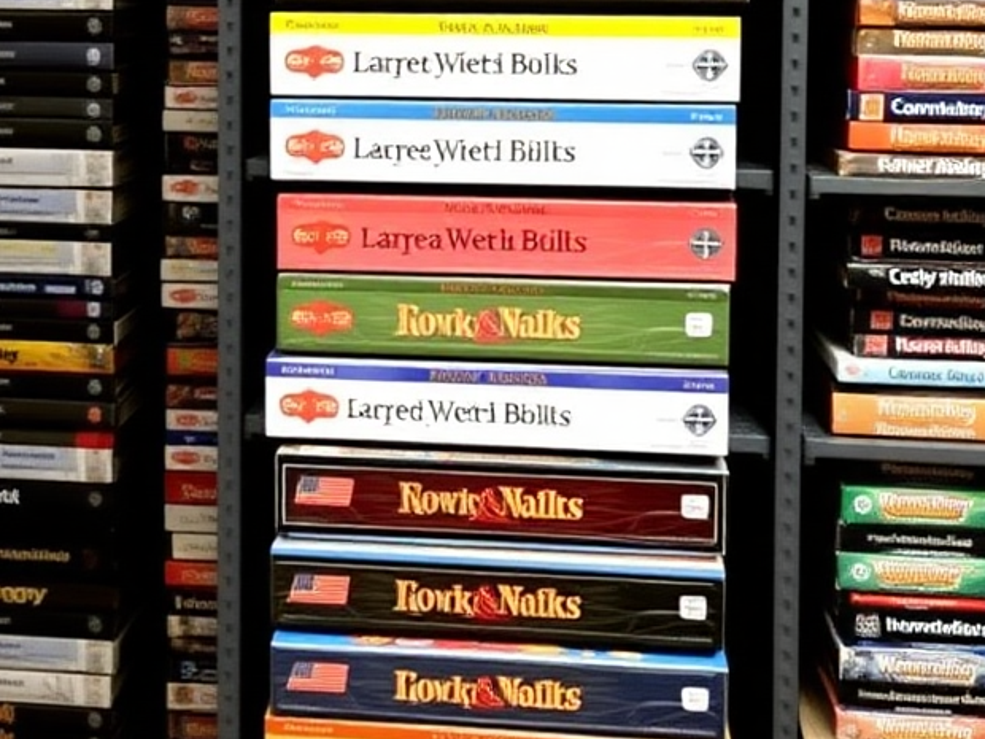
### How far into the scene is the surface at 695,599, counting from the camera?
141.1 centimeters.

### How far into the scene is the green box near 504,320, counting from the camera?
143.2 centimeters.

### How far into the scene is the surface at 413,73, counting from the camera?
143.0 centimeters.

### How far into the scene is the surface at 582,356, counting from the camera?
142.9 centimeters.

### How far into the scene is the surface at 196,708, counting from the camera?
172.4 centimeters.

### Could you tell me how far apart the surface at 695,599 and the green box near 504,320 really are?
21.2 centimeters.

